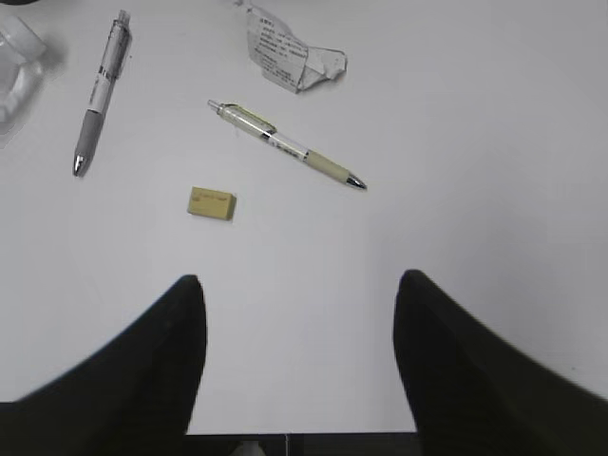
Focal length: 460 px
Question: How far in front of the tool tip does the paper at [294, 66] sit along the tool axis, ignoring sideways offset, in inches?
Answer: It's 11.2in.

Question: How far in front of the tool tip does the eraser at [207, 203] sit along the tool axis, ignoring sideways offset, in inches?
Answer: It's 9.4in.

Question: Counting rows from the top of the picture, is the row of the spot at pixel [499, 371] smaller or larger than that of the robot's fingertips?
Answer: The row number is larger for the spot at pixel [499, 371].

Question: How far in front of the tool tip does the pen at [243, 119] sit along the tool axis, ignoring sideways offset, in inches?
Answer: It's 10.9in.

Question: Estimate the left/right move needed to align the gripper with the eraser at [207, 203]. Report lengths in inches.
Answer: My estimate is 2.7in left.

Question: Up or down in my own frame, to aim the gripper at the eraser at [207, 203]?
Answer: Move down.

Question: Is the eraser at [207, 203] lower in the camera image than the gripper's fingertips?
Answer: No.

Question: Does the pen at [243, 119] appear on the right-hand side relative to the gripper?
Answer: no

